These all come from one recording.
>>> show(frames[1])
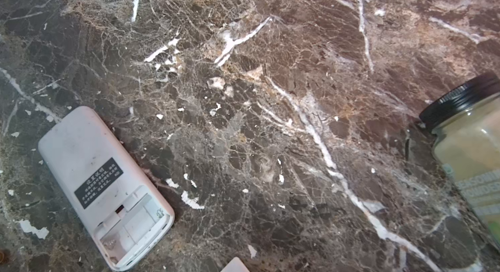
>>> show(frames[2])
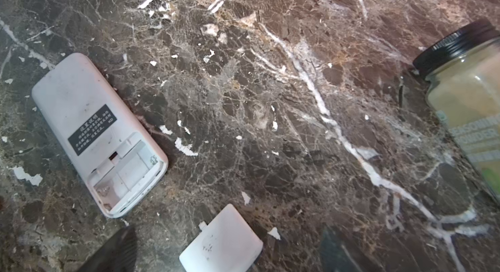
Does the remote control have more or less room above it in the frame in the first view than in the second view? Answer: more
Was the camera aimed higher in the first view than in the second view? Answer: yes
